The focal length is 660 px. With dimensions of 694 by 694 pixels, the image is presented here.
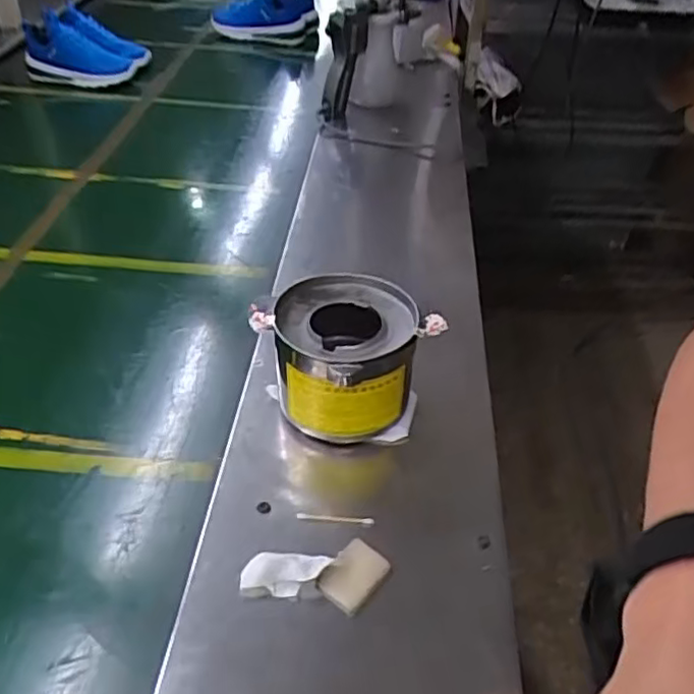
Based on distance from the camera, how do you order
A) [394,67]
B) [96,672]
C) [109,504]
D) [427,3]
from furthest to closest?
[427,3] > [394,67] > [109,504] > [96,672]

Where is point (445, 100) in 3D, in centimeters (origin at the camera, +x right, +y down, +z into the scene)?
(22.1, -55.6, 149.4)

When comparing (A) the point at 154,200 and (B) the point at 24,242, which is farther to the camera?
(B) the point at 24,242

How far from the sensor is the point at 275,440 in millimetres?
666

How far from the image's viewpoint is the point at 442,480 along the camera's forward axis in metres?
0.645

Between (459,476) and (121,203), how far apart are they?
0.795 m

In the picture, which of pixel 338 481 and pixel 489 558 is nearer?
pixel 489 558

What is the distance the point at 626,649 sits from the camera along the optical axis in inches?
9.80

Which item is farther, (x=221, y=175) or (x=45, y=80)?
(x=45, y=80)

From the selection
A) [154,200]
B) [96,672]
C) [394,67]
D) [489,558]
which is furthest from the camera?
[394,67]

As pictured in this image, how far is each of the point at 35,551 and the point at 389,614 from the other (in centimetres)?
31.9

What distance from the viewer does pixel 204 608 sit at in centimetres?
52.7

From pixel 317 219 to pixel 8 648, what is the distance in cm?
79.6

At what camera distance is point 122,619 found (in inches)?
21.64

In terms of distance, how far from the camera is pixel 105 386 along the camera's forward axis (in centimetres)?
75.6

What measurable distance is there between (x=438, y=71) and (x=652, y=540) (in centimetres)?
148.4

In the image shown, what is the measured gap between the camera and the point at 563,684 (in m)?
1.131

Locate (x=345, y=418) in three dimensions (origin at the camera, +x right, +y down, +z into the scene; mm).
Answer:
(-1, 68, 627)

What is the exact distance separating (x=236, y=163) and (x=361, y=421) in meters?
0.755

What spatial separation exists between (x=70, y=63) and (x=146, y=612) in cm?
126.9

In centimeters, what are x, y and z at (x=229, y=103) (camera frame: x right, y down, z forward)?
(-23.7, -49.2, 134.0)

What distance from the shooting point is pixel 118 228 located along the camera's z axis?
119.3cm

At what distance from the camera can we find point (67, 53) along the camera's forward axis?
4.631 ft
